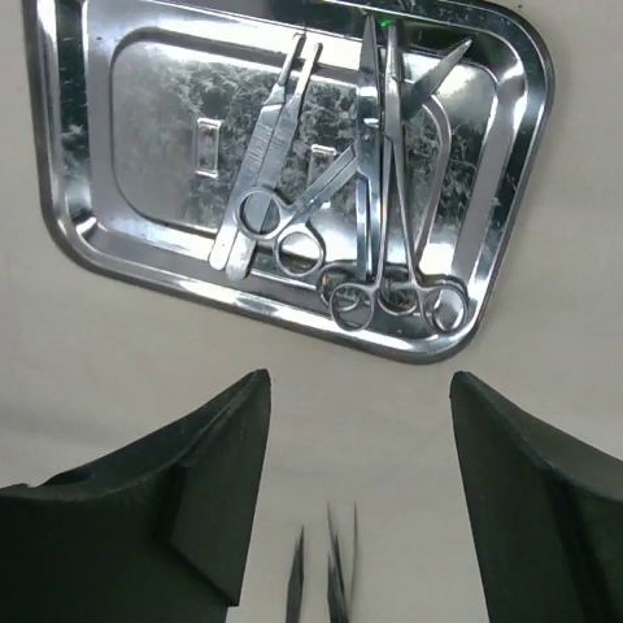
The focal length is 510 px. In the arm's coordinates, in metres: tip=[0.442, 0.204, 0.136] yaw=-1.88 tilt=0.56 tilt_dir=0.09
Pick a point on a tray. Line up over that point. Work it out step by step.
Tray: at (151, 90)
Going straight down, the gripper lands at: (417, 277)
Error right in the image ≈ -0.133 m
Error up in the image ≈ 0.087 m
Image right, in the arm's axes = (cos(yaw), sin(yaw)) = (cos(-1.88), sin(-1.88)) = (-0.304, -0.953)
Image up, in the arm's axes = (-sin(yaw), cos(yaw)) = (0.953, -0.304)
Move = error right · image right + error up · image up = -0.133 · (-0.304, -0.953) + 0.087 · (0.953, -0.304) = (0.123, 0.100) m
Goal = tip + move = (0.442, 0.204) + (0.123, 0.100) = (0.565, 0.304) m
Distance to move = √(0.123² + 0.100²) = 0.159 m
Lined up before the move (within 0.02 m)? 0.159 ≥ 0.02, so no
